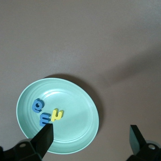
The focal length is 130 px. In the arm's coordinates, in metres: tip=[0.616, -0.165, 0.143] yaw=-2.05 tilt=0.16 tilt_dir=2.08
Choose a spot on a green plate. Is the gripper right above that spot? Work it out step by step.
Green plate: pixel (85, 101)
Going straight down, the gripper lands at: (100, 94)
Offset right in the image ≈ -0.037 m
Offset up in the image ≈ -0.014 m
Image right, in the arm's axes = (cos(yaw), sin(yaw)) = (cos(-2.05), sin(-2.05)) = (-0.461, -0.887)
Image up, in the arm's axes = (-sin(yaw), cos(yaw)) = (0.887, -0.461)
Move = offset right × image right + offset up × image up = -0.037 × (-0.461, -0.887) + (-0.014) × (0.887, -0.461) = (0.005, 0.039) m
Goal = tip + move = (0.616, -0.165) + (0.005, 0.039) = (0.621, -0.126) m
Length of the move = √(0.005² + 0.039²) = 0.039 m
Lined up (within 0.02 m)? 0.039 ≥ 0.02, so no
